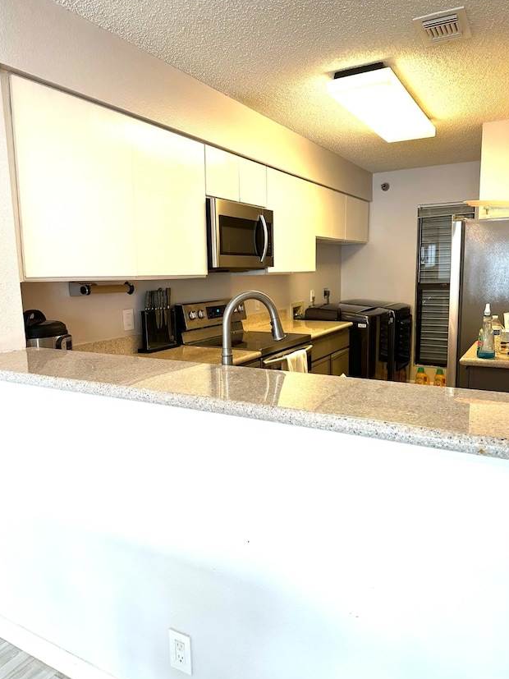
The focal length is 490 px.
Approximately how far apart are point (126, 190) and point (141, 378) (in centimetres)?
118

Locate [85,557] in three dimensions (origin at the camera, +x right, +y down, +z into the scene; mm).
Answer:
(-497, 643, 1444)

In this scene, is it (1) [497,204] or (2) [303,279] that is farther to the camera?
(2) [303,279]

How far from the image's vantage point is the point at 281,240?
334 centimetres

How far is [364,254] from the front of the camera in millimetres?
5164

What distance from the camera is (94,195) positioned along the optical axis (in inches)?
76.3

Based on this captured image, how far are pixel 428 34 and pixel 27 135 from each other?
63.6 inches

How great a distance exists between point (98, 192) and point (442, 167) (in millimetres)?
3728

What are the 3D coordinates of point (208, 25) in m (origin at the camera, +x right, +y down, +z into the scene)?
(-0.18, -1.23, 1.93)

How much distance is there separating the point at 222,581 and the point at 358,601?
339mm

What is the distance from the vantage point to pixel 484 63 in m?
2.31

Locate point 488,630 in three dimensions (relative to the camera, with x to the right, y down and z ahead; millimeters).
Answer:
(423, 526, 881)

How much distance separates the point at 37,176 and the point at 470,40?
72.8 inches

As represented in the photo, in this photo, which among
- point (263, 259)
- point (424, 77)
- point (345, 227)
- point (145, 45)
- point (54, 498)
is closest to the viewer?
point (54, 498)

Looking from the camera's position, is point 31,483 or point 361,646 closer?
point 361,646

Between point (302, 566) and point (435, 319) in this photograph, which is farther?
point (435, 319)

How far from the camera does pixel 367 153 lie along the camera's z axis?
406cm

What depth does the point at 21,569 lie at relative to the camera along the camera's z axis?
162cm

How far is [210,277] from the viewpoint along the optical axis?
3.29m

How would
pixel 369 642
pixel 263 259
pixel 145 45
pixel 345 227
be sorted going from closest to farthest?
pixel 369 642 → pixel 145 45 → pixel 263 259 → pixel 345 227

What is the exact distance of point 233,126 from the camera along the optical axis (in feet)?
9.01

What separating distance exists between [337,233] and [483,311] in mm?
1649

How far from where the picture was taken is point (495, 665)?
2.90ft
